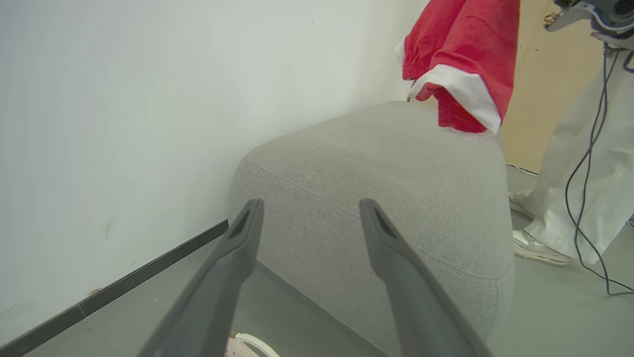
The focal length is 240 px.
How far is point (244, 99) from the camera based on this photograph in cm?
57.8

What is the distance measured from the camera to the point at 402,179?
16.92 inches

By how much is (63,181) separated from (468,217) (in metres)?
0.633

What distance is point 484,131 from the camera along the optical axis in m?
0.270

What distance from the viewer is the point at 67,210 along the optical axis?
1.232 ft

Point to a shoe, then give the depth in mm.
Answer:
(537, 245), 811 mm

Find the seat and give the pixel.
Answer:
(396, 164)

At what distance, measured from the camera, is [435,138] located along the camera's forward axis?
2.078 feet

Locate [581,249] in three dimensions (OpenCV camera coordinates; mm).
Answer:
(881, 255, 747)

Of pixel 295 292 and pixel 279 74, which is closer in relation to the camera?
pixel 295 292

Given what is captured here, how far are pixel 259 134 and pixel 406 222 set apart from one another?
0.462m

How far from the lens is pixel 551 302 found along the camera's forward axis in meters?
0.667

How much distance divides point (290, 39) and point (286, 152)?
0.318 m

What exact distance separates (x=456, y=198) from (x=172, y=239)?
0.622 metres

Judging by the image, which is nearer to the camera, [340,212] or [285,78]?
[340,212]

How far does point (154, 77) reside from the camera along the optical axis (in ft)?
1.325

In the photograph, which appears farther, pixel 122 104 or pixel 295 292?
pixel 295 292

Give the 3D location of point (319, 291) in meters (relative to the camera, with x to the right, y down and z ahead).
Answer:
(0.007, 0.214, 0.432)

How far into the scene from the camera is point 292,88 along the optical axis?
69.5 cm

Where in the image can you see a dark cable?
(583, 165)
